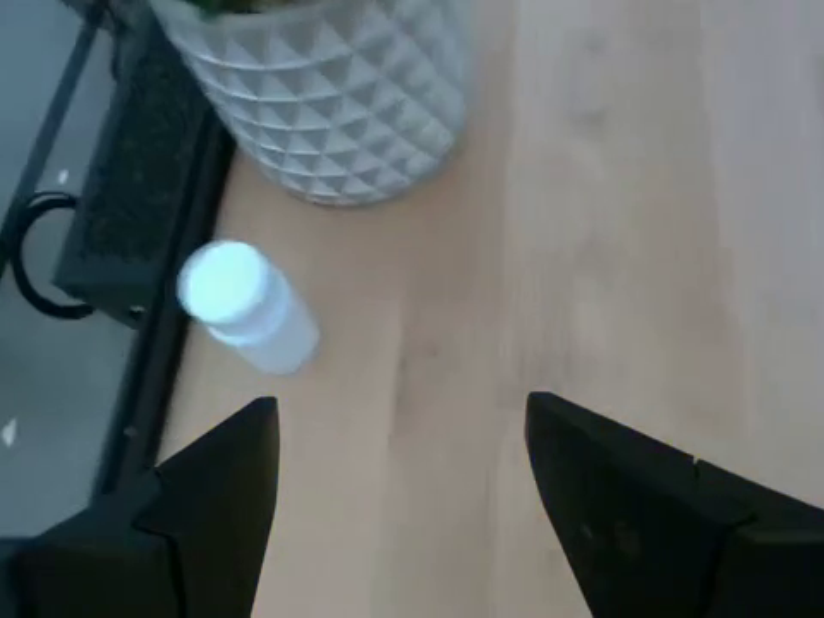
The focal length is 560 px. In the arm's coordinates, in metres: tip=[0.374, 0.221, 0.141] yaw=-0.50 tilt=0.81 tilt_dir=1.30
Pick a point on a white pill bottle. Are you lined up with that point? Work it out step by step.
White pill bottle: at (237, 294)
Spot straight below the gripper: (451, 497)
Offset right in the image ≈ -0.071 m
Offset up in the image ≈ 0.068 m
Image right, in the arm's axes = (cos(yaw), sin(yaw)) = (cos(-0.50), sin(-0.50)) = (0.878, -0.479)
Image up, in the arm's axes = (-sin(yaw), cos(yaw)) = (0.479, 0.878)
Move = offset right × image right + offset up × image up = -0.071 × (0.878, -0.479) + 0.068 × (0.479, 0.878) = (-0.030, 0.094) m
New position = tip + move = (0.374, 0.221) + (-0.030, 0.094) = (0.344, 0.315) m
Length of the move = √((-0.030)² + 0.094²) = 0.099 m
Lined up (within 0.02 m)? 0.099 ≥ 0.02, so no
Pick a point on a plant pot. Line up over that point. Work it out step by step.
Plant pot: at (330, 76)
Spot straight below the gripper: (451, 497)
Offset right in the image ≈ -0.028 m
Offset up in the image ≈ 0.145 m
Image right, in the arm's axes = (cos(yaw), sin(yaw)) = (cos(-0.50), sin(-0.50)) = (0.878, -0.479)
Image up, in the arm's axes = (-sin(yaw), cos(yaw)) = (0.479, 0.878)
Move = offset right × image right + offset up × image up = -0.028 × (0.878, -0.479) + 0.145 × (0.479, 0.878) = (0.045, 0.141) m
New position = tip + move = (0.374, 0.221) + (0.045, 0.141) = (0.419, 0.362) m
Length of the move = √(0.045² + 0.141²) = 0.148 m
Lined up before moving (within 0.02 m)? 0.148 ≥ 0.02, so no
